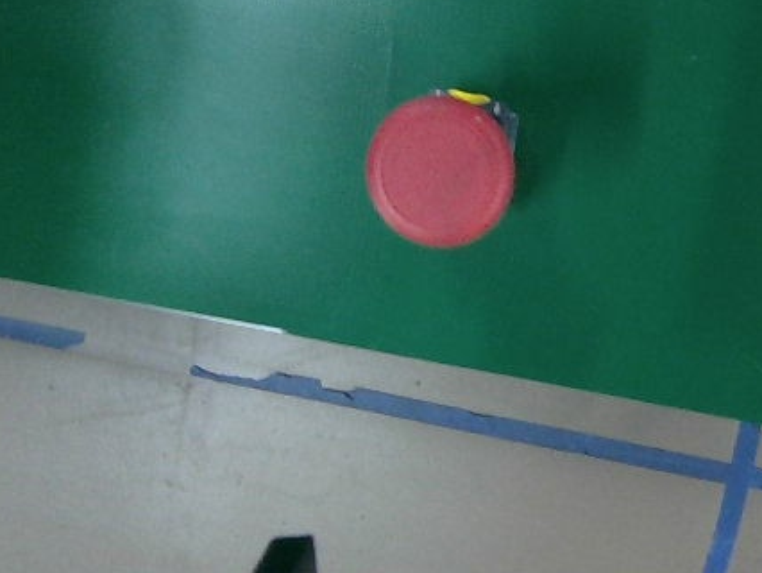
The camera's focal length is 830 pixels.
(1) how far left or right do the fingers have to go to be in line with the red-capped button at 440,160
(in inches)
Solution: 1.1 inches to the left
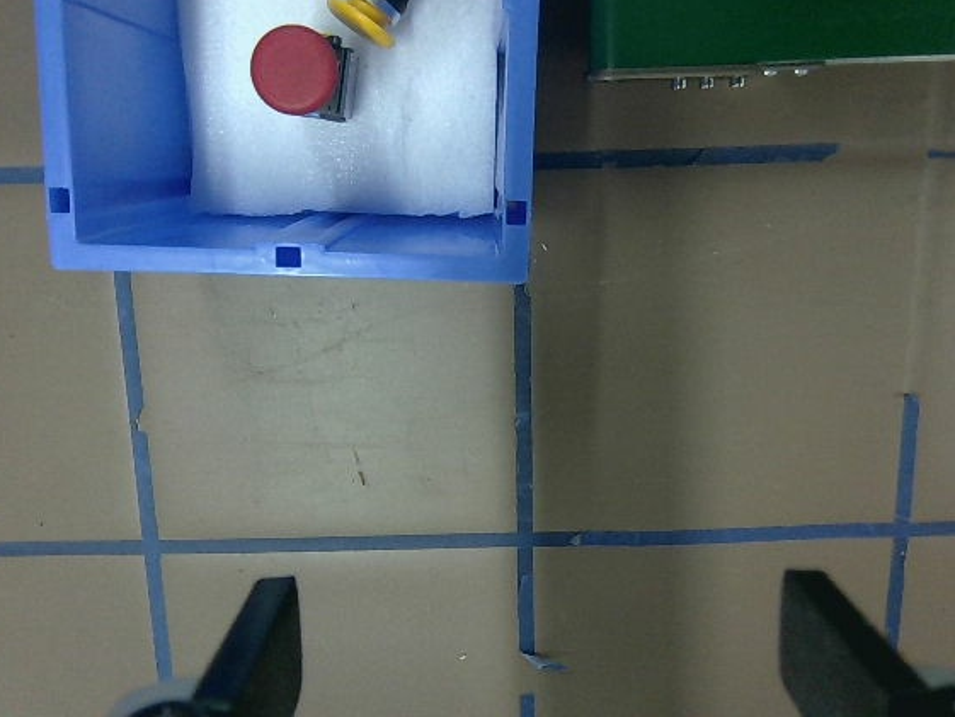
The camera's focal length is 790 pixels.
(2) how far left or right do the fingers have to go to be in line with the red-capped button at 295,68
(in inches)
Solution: 3.6 inches to the left
